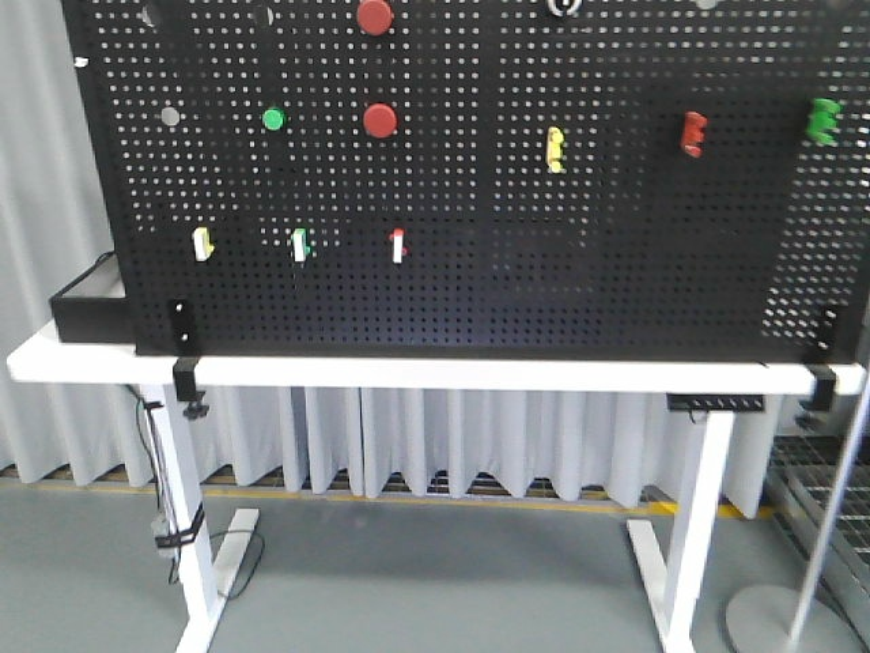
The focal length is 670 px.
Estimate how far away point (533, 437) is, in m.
1.877
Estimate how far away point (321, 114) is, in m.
0.819
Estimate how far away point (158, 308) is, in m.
0.956
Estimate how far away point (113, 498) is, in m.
1.987
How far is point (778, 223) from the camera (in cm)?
87.5
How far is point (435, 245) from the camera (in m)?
0.894
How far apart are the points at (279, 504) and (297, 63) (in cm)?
145.8
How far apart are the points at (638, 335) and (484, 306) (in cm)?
22.0
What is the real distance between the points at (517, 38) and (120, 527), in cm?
169.0
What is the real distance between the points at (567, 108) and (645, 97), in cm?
9.4
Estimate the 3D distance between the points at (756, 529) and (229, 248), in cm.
162.5
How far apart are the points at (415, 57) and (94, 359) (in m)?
0.619
